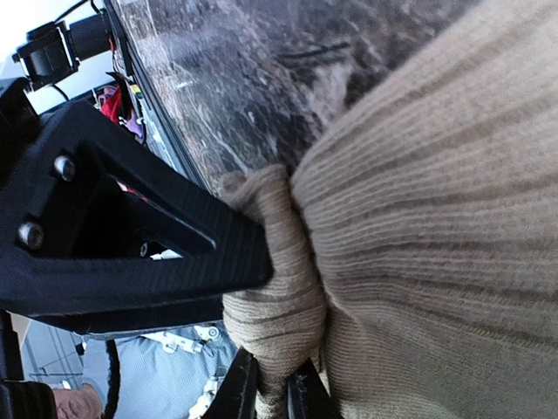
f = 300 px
- How far is point (239, 236) from point (229, 30)? Use mm. Digits only.
= 55
- is point (229, 30) further away than 100 millimetres from cam
= no
- In this picture, how far from the camera is point (239, 236)? Use mm. Digits only.
= 76
- How much distance separates the camera from point (462, 370)? Use mm. Digits only.
= 43
- Order point (192, 129) and point (217, 70) by distance to the camera: which is closest?
= point (217, 70)
- If I'm looking through this camera, how far away is point (319, 264)? Use mm. Digits only.
= 76
- Does the gap between the lens and point (327, 360) exceed 50 millimetres?
= yes
